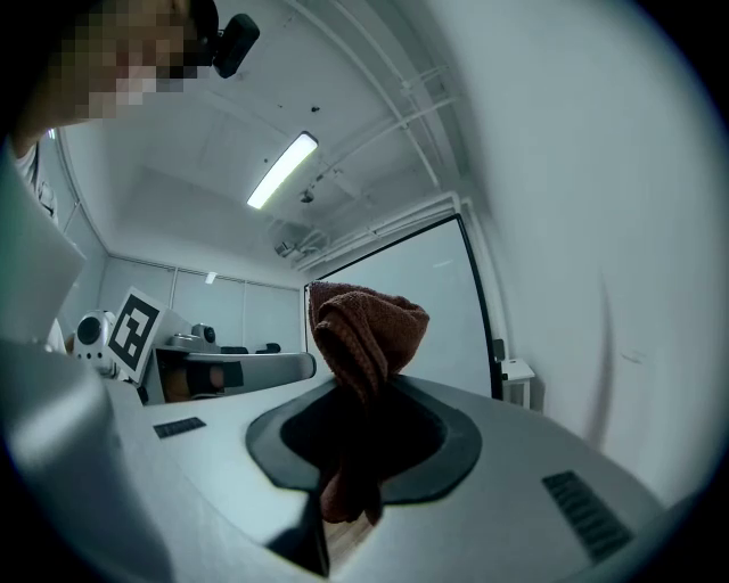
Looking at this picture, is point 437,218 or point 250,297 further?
point 250,297

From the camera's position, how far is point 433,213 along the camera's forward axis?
215.8 cm

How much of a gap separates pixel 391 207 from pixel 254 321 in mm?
3078

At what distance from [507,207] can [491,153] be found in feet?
1.697

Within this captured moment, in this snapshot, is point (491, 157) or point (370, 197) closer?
point (491, 157)

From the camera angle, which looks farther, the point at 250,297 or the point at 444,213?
the point at 250,297

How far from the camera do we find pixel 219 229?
2.462 metres

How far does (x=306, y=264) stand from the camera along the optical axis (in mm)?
3535

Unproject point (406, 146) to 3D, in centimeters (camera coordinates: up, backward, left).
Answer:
(193.3, -191.1, -53.3)

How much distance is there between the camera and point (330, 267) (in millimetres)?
3516

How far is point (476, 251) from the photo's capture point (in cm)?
202.6

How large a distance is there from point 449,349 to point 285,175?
2.027 m

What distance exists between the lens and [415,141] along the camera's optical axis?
159.0cm

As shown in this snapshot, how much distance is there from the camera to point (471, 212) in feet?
6.597

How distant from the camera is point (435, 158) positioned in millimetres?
2081

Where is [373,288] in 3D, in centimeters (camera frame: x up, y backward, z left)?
(0.2, -88.1, -3.3)

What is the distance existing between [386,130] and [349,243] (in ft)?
5.963
